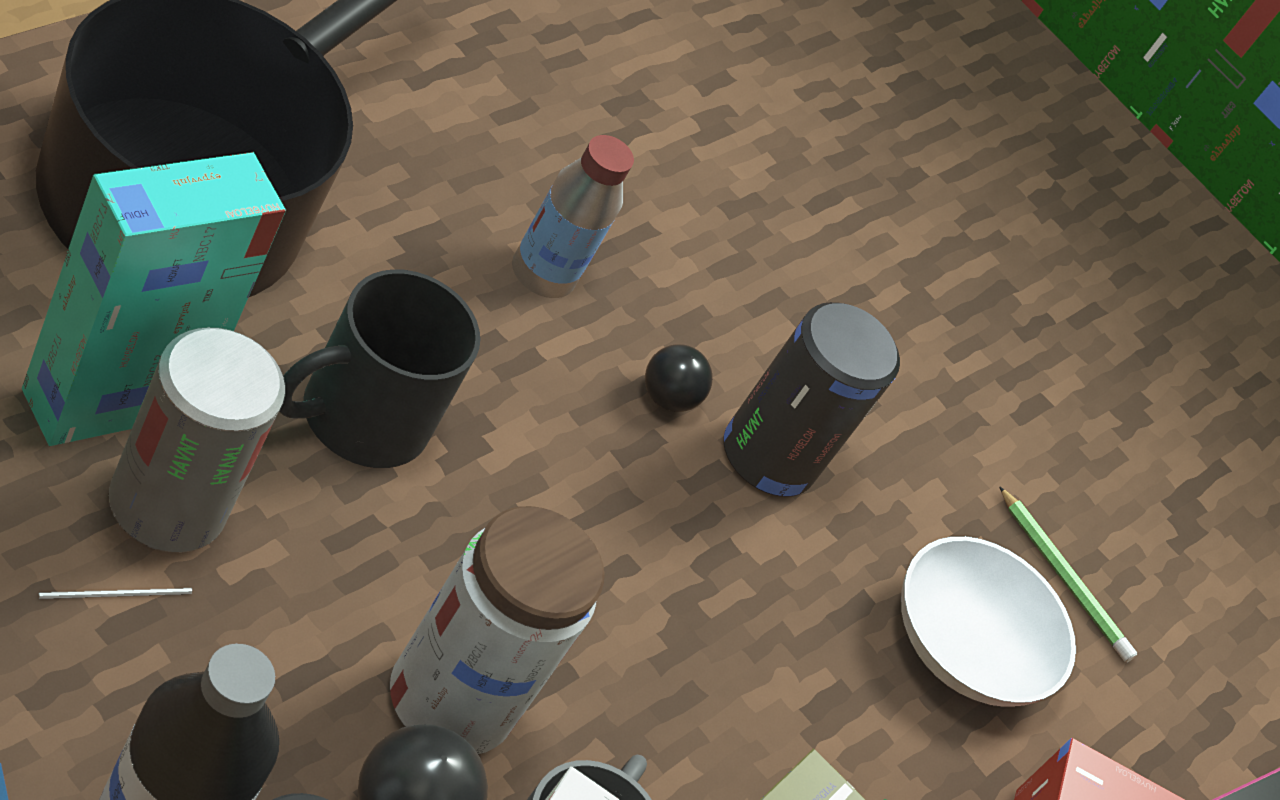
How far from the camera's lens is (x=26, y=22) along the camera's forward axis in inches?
98.29

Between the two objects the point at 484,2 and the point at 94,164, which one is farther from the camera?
the point at 484,2

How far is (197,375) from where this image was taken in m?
1.198

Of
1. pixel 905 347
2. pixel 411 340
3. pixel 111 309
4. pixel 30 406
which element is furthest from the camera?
pixel 905 347

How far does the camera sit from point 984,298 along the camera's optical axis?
1680 millimetres

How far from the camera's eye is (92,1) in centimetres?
255.4

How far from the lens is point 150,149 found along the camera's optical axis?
1442mm

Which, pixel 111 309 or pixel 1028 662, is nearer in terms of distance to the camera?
pixel 111 309

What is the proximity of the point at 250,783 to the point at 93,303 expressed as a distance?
0.284 meters

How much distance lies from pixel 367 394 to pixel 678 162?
0.399 m

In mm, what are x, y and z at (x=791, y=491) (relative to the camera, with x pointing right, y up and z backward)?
(95, -57, -1474)

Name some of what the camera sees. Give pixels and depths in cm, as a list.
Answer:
- bottle (573, 219): 145.3 cm
- pot (202, 104): 147.7 cm

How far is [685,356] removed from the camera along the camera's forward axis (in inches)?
57.57

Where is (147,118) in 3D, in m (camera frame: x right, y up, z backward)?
(-0.306, 0.175, -1.457)

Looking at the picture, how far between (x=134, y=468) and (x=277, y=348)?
17.6cm

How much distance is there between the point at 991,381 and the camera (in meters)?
1.628

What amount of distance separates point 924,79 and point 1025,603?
49.7 cm

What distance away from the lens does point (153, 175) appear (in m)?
1.188
